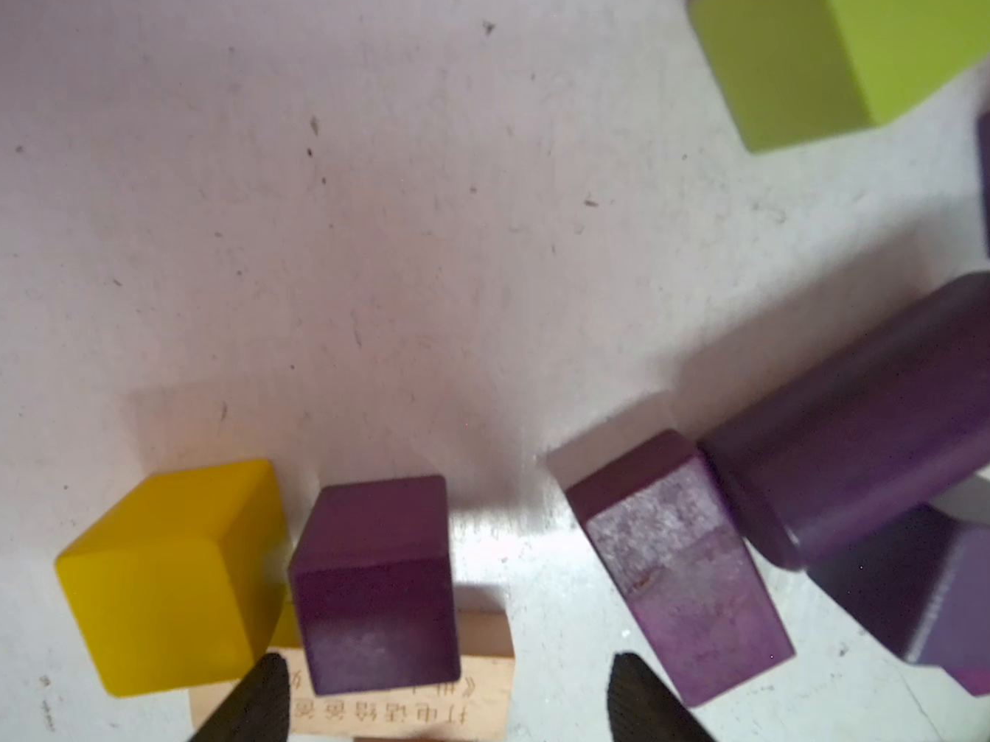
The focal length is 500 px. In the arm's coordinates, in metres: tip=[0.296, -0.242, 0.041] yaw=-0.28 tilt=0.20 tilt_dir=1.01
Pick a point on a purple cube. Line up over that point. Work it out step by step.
Purple cube: at (373, 582)
Going straight down, the gripper lands at: (447, 684)
Offset right in the image ≈ -0.014 m
Offset up in the image ≈ 0.022 m
Image right, in the arm's axes = (cos(yaw), sin(yaw)) = (cos(-0.28), sin(-0.28)) = (0.961, -0.276)
Image up, in the arm's axes = (-sin(yaw), cos(yaw)) = (0.276, 0.961)
Move = offset right * image right + offset up * image up = -0.014 * (0.961, -0.276) + 0.022 * (0.276, 0.961) = (-0.007, 0.025) m
New position = tip + move = (0.296, -0.242) + (-0.007, 0.025) = (0.289, -0.217) m
Length of the move = sqrt((-0.007)^2 + 0.025^2) = 0.026 m
Lined up already (within 0.02 m)? 0.026 >= 0.02, so no
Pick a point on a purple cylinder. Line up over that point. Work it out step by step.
Purple cylinder: at (910, 407)
Going straight down, the gripper lands at: (447, 684)
Offset right in the image ≈ 0.081 m
Offset up in the image ≈ 0.051 m
Image right, in the arm's axes = (cos(yaw), sin(yaw)) = (cos(-0.28), sin(-0.28)) = (0.961, -0.276)
Image up, in the arm's axes = (-sin(yaw), cos(yaw)) = (0.276, 0.961)
Move = offset right * image right + offset up * image up = 0.081 * (0.961, -0.276) + 0.051 * (0.276, 0.961) = (0.092, 0.027) m
New position = tip + move = (0.296, -0.242) + (0.092, 0.027) = (0.388, -0.215) m
Length of the move = sqrt(0.092^2 + 0.027^2) = 0.096 m
Lined up already (within 0.02 m)? 0.096 >= 0.02, so no
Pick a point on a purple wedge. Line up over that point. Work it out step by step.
Purple wedge: at (679, 567)
Going straight down, the gripper lands at: (447, 684)
Offset right in the image ≈ 0.050 m
Offset up in the image ≈ 0.014 m
Image right, in the arm's axes = (cos(yaw), sin(yaw)) = (cos(-0.28), sin(-0.28)) = (0.961, -0.276)
Image up, in the arm's axes = (-sin(yaw), cos(yaw)) = (0.276, 0.961)
Move = offset right * image right + offset up * image up = 0.050 * (0.961, -0.276) + 0.014 * (0.276, 0.961) = (0.052, 0.000) m
New position = tip + move = (0.296, -0.242) + (0.052, 0.000) = (0.348, -0.242) m
Length of the move = sqrt(0.052^2 + 0.000^2) = 0.052 m
Lined up already (within 0.02 m)? 0.052 >= 0.02, so no
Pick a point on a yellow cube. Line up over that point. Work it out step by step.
Yellow cube: at (174, 575)
Going straight down, the gripper lands at: (447, 684)
Offset right in the image ≈ -0.048 m
Offset up in the image ≈ 0.025 m
Image right, in the arm's axes = (cos(yaw), sin(yaw)) = (cos(-0.28), sin(-0.28)) = (0.961, -0.276)
Image up, in the arm's axes = (-sin(yaw), cos(yaw)) = (0.276, 0.961)
Move = offset right * image right + offset up * image up = -0.048 * (0.961, -0.276) + 0.025 * (0.276, 0.961) = (-0.039, 0.037) m
New position = tip + move = (0.296, -0.242) + (-0.039, 0.037) = (0.257, -0.205) m
Length of the move = sqrt((-0.039)^2 + 0.037^2) = 0.054 m
Lined up already (within 0.02 m)? 0.054 >= 0.02, so no
